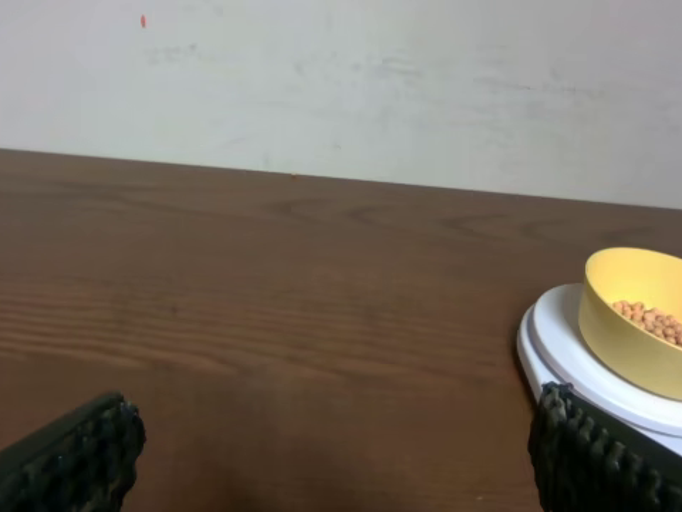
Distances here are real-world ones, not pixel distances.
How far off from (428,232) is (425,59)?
207 mm

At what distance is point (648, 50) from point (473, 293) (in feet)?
1.279

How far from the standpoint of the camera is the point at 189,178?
1.838 ft

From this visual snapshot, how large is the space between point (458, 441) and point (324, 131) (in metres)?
0.412

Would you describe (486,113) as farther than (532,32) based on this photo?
Yes

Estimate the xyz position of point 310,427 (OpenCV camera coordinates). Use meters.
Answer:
(-0.019, 0.104, 0.281)

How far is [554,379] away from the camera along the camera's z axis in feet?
0.988

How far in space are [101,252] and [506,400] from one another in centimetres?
35.6

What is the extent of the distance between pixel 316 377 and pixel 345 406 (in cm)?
3.0

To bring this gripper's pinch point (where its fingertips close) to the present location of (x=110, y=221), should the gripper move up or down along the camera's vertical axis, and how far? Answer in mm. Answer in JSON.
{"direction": "up", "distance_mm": 69}

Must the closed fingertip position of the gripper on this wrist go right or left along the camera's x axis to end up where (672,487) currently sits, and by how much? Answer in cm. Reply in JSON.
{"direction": "right", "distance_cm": 4.7}

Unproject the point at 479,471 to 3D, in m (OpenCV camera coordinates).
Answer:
(0.081, 0.126, 0.268)

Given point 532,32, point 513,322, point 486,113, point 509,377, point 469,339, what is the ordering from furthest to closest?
point 486,113, point 532,32, point 513,322, point 469,339, point 509,377

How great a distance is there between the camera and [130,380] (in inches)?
11.63

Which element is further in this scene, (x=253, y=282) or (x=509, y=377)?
(x=253, y=282)

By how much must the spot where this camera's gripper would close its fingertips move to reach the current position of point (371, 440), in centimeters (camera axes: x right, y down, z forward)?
(1.9, 7.7, 18.2)

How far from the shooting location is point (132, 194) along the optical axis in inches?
20.17

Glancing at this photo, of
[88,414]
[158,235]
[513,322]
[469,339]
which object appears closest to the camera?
[88,414]

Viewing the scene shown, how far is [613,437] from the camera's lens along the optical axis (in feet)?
0.251

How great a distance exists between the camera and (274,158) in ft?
1.954

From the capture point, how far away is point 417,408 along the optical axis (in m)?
0.301

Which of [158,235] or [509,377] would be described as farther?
[158,235]

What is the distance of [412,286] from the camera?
417 millimetres

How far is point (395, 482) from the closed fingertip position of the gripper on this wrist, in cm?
18.8

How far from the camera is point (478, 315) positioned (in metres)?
0.393

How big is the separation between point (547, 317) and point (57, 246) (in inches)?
16.34

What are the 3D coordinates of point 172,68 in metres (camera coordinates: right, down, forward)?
(-0.196, -0.218, 0.535)
